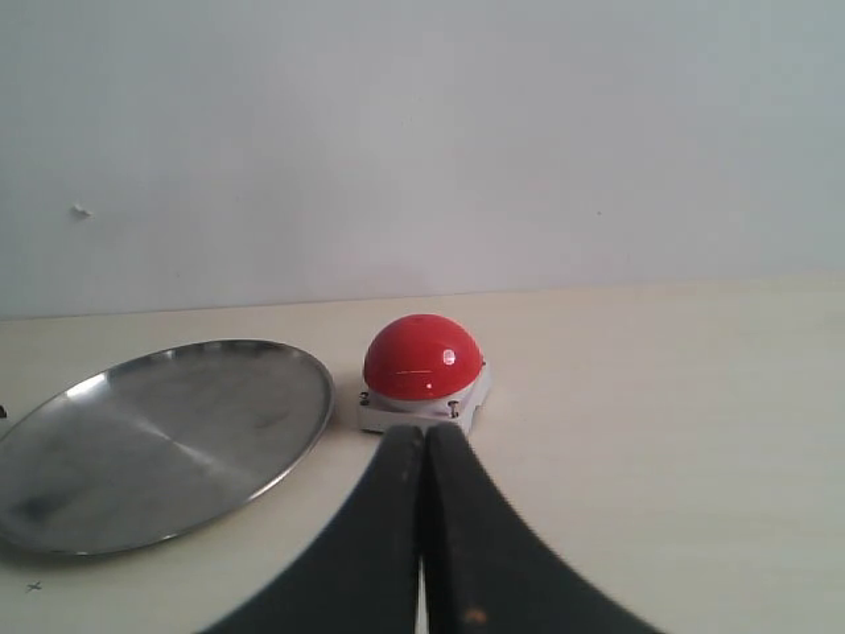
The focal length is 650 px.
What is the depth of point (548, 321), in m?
0.627
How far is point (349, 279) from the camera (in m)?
0.719
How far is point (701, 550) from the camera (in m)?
0.363
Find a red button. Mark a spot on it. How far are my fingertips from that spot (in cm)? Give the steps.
Where the fingertips would meet: at (418, 463), depth ≈ 12.0 cm
Red button: at (424, 357), depth ≈ 46.5 cm
Ahead = object depth - fingertip depth = 46.5 - 12.0 = 34.5 cm
Right of the fingertips ≈ 0.3 cm
Down from the fingertips ≈ 1.6 cm
Distance = sqrt(ahead^2 + right^2 + down^2) = sqrt(34.5^2 + 0.3^2 + 1.6^2) = 34.5 cm
